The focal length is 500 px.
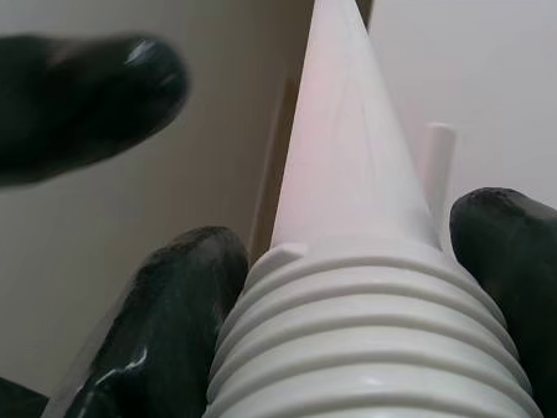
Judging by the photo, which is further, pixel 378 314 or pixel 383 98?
pixel 383 98

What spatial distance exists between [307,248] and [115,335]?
2.8cm

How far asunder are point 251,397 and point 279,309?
1.1cm

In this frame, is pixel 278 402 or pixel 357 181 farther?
pixel 357 181

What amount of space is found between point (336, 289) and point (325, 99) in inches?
2.30

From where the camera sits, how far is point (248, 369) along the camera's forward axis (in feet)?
0.206

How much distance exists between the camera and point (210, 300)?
0.249 ft

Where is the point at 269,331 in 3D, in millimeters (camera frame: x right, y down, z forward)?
(-1, 15, 63)

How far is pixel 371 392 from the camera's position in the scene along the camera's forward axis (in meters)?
0.055

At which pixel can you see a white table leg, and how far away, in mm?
(360, 395), 55 mm

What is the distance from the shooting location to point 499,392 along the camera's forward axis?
0.059 metres

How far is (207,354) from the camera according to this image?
0.240 feet

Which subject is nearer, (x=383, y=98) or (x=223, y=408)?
(x=223, y=408)

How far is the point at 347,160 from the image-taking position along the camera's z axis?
93mm

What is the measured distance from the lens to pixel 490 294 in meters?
0.075

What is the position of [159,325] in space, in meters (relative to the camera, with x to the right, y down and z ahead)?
(-0.015, 0.014, 0.064)

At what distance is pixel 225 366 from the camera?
0.065 meters

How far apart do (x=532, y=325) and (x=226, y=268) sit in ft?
0.151
